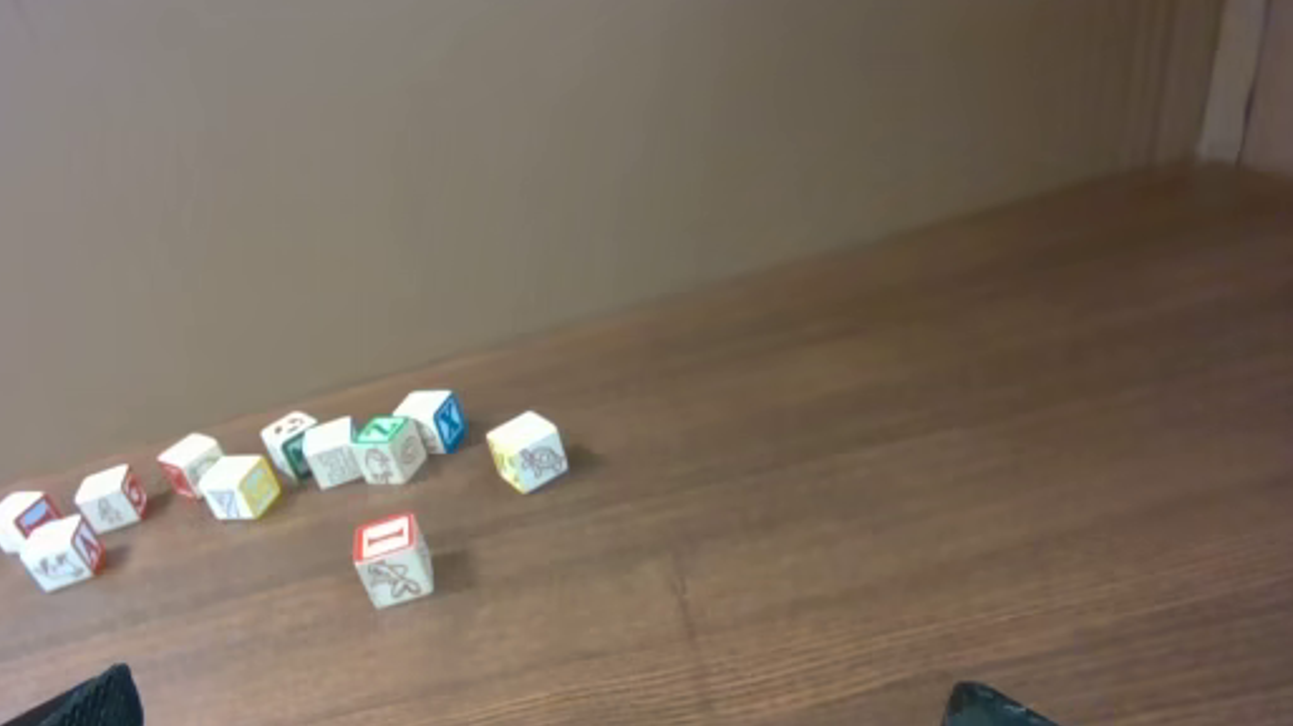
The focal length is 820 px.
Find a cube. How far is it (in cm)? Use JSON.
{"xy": [389, 545], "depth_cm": 38.9}
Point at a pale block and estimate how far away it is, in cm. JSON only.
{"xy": [64, 558], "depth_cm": 48.4}
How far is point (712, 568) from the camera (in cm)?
36.2
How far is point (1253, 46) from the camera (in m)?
0.551
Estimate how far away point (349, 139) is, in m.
0.553
